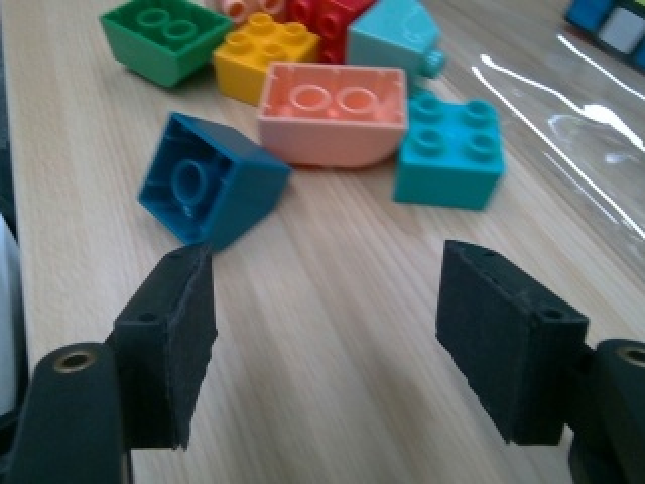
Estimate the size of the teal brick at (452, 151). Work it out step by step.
Physical size ≈ 3.2 cm
Opposite edges: (401, 145), (503, 157)
Size in pixels = √((503 − 401)² + (157 − 145)²) = 103 px
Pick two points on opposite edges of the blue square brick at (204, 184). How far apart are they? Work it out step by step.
Physical size ≈ 4.0 cm
Opposite edges: (151, 163), (269, 210)
Size in pixels = √((269 − 151)² + (210 − 163)²) = 127 px
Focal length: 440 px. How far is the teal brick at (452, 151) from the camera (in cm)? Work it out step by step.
Distance from the camera = focal length × physical size / size in pixels = 440 × 3.2 / 103 = 13.7 cm
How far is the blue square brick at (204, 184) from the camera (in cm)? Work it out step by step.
Distance from the camera = focal length × physical size / size in pixels = 440 × 4.0 / 127 = 13.9 cm
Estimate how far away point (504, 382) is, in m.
0.07
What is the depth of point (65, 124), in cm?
17.9
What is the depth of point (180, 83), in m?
0.19
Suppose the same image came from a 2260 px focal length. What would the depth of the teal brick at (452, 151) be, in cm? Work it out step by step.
Distance from the camera = focal length × physical size / size in pixels = 2260 × 3.2 / 103 = 70.2 cm
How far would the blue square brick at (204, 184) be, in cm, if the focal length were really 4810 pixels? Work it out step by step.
Distance from the camera = focal length × physical size / size in pixels = 4810 × 4.0 / 127 = 151.5 cm
